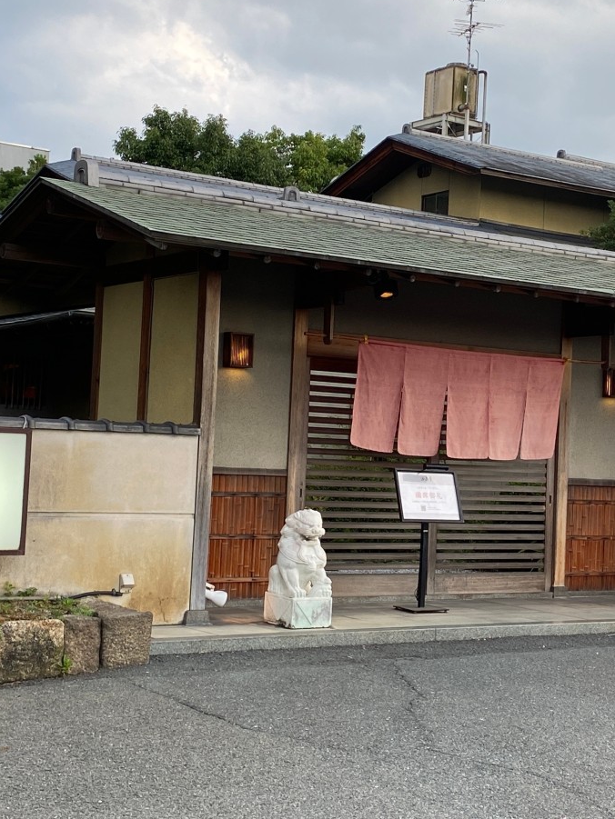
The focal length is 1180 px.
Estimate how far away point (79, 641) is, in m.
7.270
